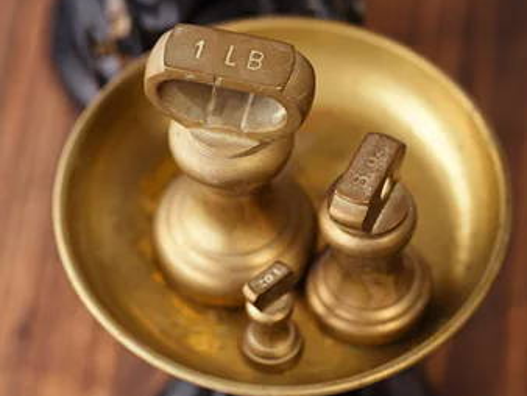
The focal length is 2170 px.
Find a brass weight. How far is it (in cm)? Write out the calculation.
Position in the image: (229, 159)
Opposite edges: (226, 31), (233, 306)
Span in the image = √((233 − 226)² + (306 − 31)²) = 275 px
Real span ≈ 7.4 cm
Distance = focal length × real span ÷ span in the image = 2170 × 7.4 ÷ 275 = 58.4 cm
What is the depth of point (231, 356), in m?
0.622
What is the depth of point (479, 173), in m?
0.639
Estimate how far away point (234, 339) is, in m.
0.627
